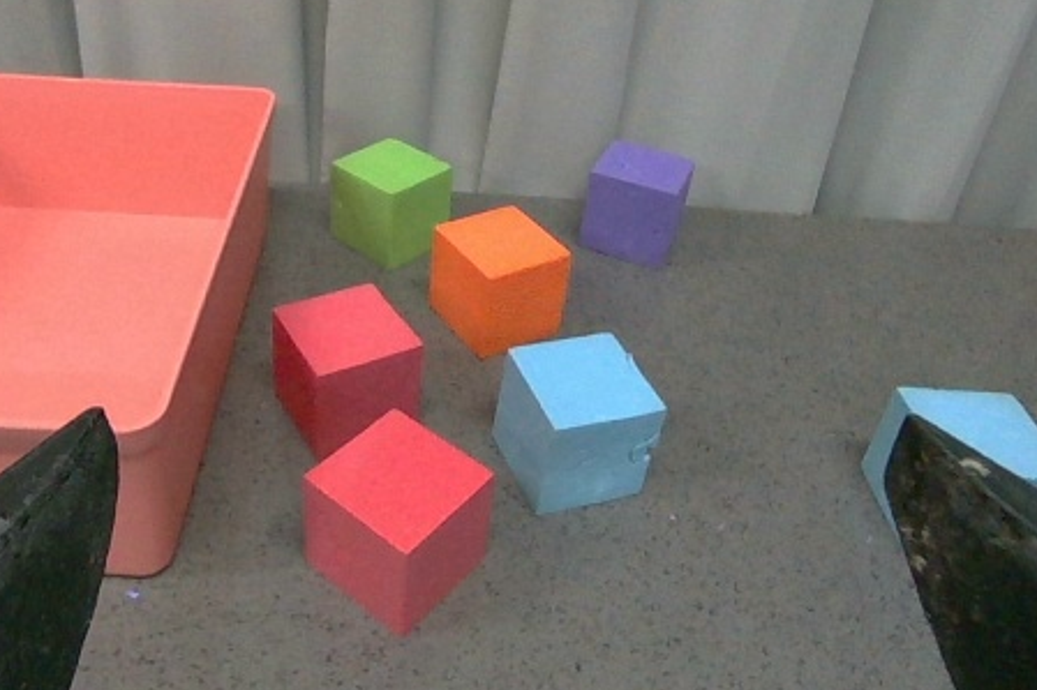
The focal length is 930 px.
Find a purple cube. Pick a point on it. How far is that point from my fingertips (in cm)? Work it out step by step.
Where the fingertips would meet: at (502, 443), depth ≈ 10.2 cm
Purple cube: at (638, 183), depth ≈ 62.9 cm
Forward = object depth − fingertip depth = 62.9 − 10.2 = 52.7 cm
Right of the fingertips ≈ 14.6 cm
Down from the fingertips ≈ -8.2 cm
Total distance = √(forward² + right² + down²) = √(52.7² + 14.6² + (-8.2)²) = 55.3 cm
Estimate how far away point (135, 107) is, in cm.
63.1
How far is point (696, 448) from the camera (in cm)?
50.4
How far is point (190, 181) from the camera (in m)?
0.662
